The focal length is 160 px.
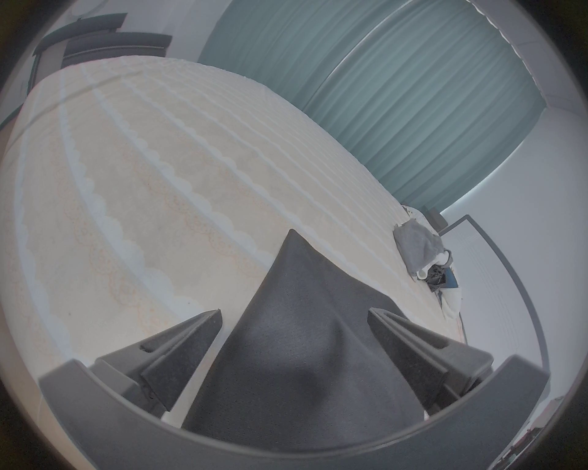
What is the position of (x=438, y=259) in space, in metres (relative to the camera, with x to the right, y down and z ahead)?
(0.415, 0.069, 0.352)

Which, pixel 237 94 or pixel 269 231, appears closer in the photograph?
pixel 269 231

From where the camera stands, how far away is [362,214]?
0.374 meters

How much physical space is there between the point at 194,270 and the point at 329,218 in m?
0.210

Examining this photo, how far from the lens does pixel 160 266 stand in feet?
0.290

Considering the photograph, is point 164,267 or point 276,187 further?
point 276,187

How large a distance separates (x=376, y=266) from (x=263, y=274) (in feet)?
0.736

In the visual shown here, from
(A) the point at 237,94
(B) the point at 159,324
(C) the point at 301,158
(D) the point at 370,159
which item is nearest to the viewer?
(B) the point at 159,324

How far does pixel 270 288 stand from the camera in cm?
12.3

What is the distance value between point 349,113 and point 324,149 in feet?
3.337

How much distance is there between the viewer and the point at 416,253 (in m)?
0.376

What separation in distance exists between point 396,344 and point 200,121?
0.347 m

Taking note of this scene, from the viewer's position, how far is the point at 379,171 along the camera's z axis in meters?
1.335

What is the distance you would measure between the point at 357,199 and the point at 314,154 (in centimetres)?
17.8

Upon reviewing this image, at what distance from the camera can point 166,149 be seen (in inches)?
5.49

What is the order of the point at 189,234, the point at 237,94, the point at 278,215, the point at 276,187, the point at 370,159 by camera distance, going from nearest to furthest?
the point at 189,234, the point at 278,215, the point at 276,187, the point at 237,94, the point at 370,159

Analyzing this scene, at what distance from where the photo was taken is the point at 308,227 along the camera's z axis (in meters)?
0.209

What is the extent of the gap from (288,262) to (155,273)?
108mm

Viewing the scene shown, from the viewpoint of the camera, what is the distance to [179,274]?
9.4 centimetres

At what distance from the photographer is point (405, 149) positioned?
3.692 ft

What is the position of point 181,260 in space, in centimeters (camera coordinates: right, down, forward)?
(-8.1, 1.9, 10.0)

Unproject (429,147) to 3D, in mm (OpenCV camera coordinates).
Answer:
(1211, -784, 1017)
